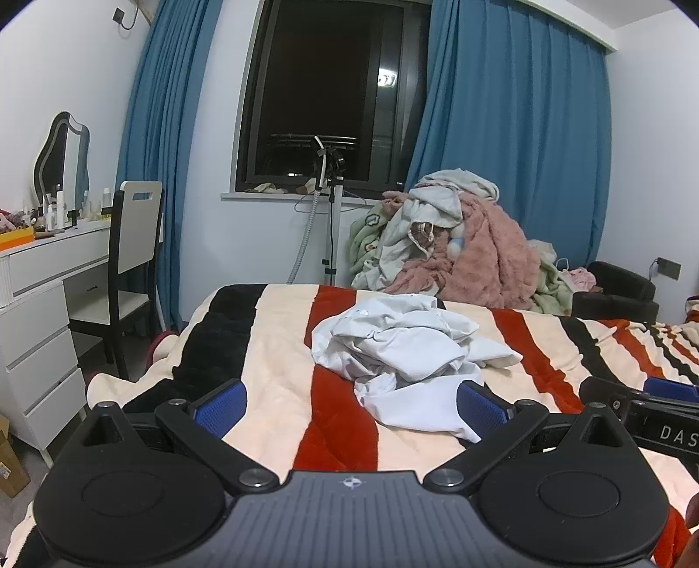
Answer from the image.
Query: Find out if point column 555, row 96 is farther than 3m from the camera
Result: no
Query: How far into the scene is point column 209, row 104, counting from the camera?
Result: about 1.52m
Query: Tell which is farther away: point column 194, row 237 or the striped fleece blanket seen at column 271, row 350.
Result: point column 194, row 237
